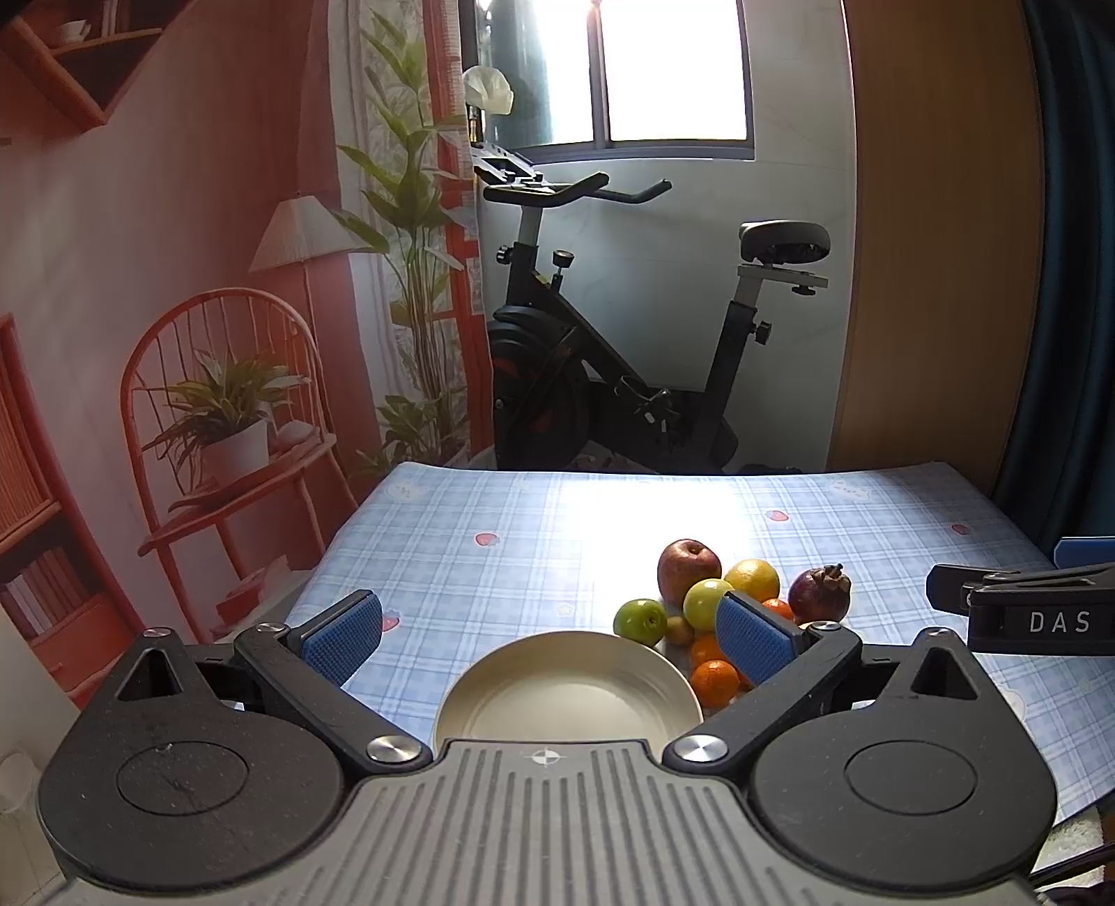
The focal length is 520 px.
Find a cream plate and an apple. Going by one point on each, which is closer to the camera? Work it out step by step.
Cream plate: at (551, 687), depth: about 41.2 cm
Apple: at (687, 561), depth: about 46.0 cm
Depths: 41.2 < 46.0
Closer: cream plate
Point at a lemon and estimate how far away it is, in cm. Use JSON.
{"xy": [752, 577], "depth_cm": 44.3}
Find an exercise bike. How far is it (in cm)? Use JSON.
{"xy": [543, 344], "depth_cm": 135.3}
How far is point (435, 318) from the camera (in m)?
1.167
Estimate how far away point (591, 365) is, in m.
1.386
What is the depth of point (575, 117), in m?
1.437
